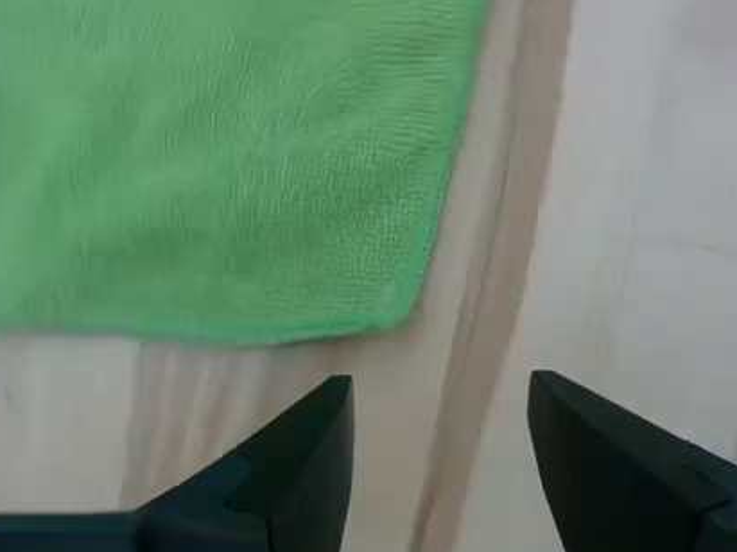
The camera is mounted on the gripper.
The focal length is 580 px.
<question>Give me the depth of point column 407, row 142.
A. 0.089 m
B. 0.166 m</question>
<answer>B</answer>
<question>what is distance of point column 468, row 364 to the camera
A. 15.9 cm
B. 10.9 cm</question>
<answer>A</answer>
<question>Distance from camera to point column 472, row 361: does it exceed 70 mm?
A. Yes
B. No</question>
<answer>A</answer>
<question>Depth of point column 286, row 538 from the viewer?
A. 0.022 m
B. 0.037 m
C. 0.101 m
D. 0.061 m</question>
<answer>D</answer>
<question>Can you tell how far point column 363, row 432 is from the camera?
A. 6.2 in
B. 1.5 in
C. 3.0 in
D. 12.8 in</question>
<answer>A</answer>
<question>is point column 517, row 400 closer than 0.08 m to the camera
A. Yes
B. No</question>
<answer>B</answer>
